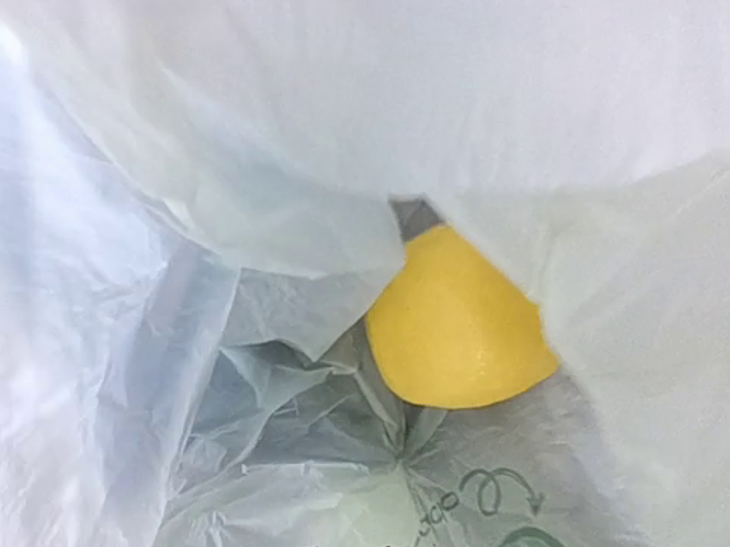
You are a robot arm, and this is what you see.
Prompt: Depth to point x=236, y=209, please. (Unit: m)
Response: I'd estimate 0.16 metres.

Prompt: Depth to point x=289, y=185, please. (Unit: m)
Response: I'd estimate 0.17 metres.

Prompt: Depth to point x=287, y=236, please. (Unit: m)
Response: I'd estimate 0.17 metres.

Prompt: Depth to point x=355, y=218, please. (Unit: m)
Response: I'd estimate 0.17 metres.

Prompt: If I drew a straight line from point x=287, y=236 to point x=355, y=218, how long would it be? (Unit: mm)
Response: Somewhere around 23 millimetres.

